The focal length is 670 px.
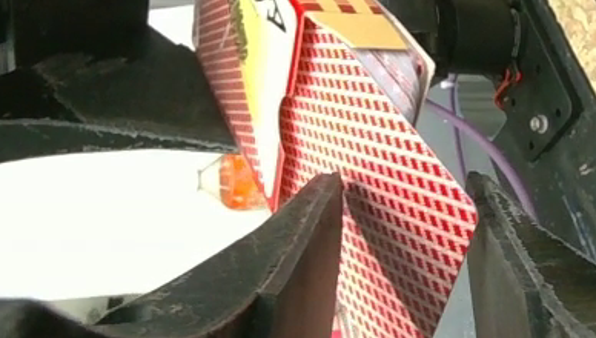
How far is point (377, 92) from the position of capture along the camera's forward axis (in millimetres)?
133

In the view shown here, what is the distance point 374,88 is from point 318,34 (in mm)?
22

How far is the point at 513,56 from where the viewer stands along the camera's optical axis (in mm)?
487

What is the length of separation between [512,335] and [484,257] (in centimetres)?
2.8

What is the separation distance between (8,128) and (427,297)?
0.138m

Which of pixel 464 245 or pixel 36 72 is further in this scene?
pixel 36 72

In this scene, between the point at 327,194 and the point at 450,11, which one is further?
the point at 450,11

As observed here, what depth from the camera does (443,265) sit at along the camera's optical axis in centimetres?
12.2

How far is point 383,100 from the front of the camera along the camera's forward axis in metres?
0.132

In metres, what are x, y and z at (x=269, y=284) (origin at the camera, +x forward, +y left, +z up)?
(0.085, 0.003, -0.014)

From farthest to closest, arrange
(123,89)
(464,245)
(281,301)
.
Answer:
(123,89) → (464,245) → (281,301)

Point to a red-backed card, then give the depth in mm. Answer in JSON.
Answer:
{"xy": [387, 169], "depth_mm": 133}

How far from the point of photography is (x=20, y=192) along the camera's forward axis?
259.7 cm

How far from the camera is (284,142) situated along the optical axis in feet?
0.563

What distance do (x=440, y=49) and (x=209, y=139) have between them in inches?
11.50

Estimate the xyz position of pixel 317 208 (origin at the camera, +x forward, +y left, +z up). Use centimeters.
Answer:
(11.6, -0.4, -0.7)

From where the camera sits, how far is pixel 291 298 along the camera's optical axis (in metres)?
0.086

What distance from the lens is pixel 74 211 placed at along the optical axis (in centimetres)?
258.2
